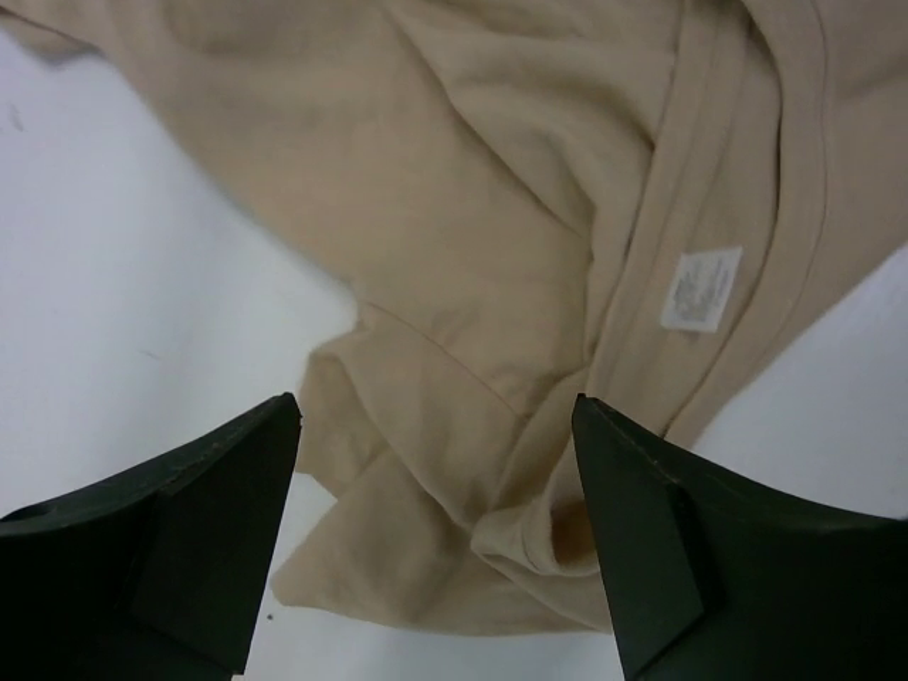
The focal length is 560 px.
The white care label at [704, 277] width?
1) 1.2 centimetres
2) 2.3 centimetres
3) 0.3 centimetres
4) 0.6 centimetres
Answer: 2
Any idea how far the white care label at [704, 277] is from the plain tan cloth t-shirt at [505, 169]?
1) 9.2 centimetres
2) 5.2 centimetres
Answer: 1
Estimate the physical length of the white care label at [704, 277] from the picture.
1) 1.6 centimetres
2) 3.3 centimetres
Answer: 2
